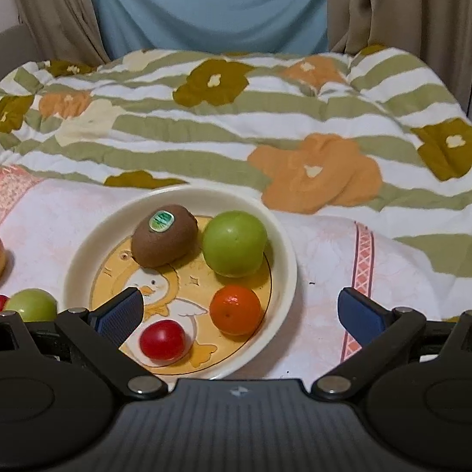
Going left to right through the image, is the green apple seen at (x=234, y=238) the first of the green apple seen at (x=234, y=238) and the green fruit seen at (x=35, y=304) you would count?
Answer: no
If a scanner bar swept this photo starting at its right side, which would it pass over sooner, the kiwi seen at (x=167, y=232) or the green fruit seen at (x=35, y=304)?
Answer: the kiwi
